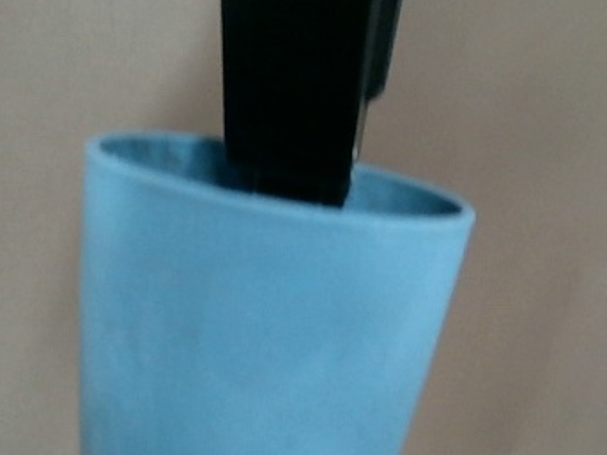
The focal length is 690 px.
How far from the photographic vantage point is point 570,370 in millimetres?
568

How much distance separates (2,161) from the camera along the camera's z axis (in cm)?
47.6

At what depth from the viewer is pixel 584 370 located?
0.57m

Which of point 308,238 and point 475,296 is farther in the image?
point 475,296

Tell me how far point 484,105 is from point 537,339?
7.80 inches

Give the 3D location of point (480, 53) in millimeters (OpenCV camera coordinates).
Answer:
(138, -134, 533)

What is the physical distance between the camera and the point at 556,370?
1.858 feet

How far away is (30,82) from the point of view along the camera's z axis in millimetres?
480

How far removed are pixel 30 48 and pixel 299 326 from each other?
1.415ft

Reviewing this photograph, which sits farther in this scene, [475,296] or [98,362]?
[475,296]

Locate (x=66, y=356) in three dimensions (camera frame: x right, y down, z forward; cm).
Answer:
(-16.6, 9.1, 48.5)

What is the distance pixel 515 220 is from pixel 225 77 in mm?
418

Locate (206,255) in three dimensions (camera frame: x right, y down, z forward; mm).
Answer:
(-16, 5, 111)

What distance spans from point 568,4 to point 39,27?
1.303 feet

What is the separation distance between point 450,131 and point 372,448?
16.99 inches

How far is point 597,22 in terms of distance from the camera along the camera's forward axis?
21.64 inches

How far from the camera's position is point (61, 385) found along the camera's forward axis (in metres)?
0.48

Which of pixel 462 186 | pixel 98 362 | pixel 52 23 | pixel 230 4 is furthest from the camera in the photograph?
pixel 462 186

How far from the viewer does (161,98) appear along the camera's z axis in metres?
0.50

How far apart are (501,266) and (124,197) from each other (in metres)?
0.48

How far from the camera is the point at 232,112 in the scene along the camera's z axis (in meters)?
0.19

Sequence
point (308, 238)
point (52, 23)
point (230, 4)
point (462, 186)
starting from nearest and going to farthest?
point (308, 238)
point (230, 4)
point (52, 23)
point (462, 186)

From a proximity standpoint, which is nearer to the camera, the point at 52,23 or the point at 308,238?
the point at 308,238
